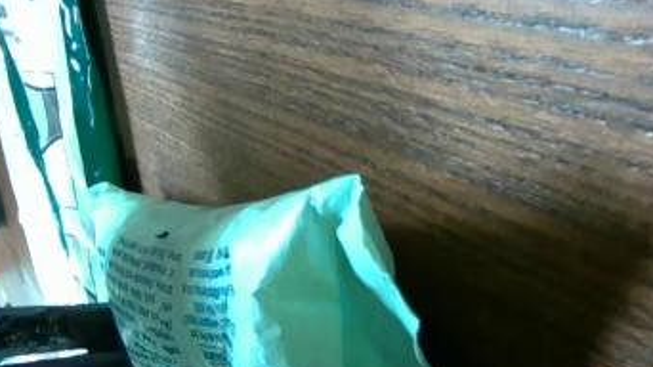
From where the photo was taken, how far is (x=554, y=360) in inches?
2.72

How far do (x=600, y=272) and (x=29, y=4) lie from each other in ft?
0.51

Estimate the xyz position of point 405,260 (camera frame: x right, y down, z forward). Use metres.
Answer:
(0.011, 0.011, 0.086)

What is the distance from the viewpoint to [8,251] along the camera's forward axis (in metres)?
0.54

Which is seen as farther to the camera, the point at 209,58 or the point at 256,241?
the point at 209,58

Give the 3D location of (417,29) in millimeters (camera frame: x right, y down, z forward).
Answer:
(11, -18, 73)

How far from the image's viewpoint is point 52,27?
16.1 cm

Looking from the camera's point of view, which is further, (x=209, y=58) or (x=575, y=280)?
(x=209, y=58)

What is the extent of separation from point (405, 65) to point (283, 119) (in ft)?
0.10

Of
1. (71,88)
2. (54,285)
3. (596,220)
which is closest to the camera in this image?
(596,220)

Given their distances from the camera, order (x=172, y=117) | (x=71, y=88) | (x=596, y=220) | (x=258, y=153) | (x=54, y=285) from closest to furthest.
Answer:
(x=596, y=220) < (x=258, y=153) < (x=172, y=117) < (x=71, y=88) < (x=54, y=285)

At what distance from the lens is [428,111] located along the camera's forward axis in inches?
2.94

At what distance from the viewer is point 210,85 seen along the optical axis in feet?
0.40

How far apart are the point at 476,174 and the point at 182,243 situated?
4.8cm

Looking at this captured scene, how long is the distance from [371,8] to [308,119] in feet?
0.08

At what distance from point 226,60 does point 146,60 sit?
39 millimetres

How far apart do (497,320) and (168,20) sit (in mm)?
90

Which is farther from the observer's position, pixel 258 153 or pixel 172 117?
pixel 172 117

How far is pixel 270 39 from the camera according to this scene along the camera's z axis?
0.324 ft

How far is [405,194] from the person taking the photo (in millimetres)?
82

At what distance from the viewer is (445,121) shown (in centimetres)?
7.3

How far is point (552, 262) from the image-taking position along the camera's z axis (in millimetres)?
66

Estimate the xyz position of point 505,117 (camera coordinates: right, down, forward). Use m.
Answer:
(0.019, -0.007, 0.066)
